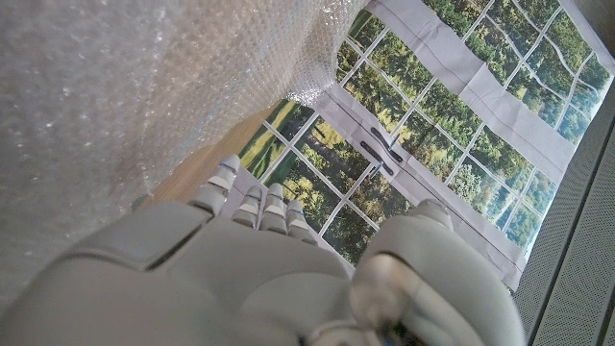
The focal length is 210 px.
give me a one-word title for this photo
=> robotics
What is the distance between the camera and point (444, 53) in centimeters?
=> 64.9 cm.
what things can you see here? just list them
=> robot hand, bubble wrap, sheet printed with windows and trees, grey perforated panels
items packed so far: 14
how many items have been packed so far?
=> 14 items have been packed so far.
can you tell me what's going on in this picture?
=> a pale robot hand is in front of a sheet printed with a window and trees, with clear bubble wrap hanging on the left.
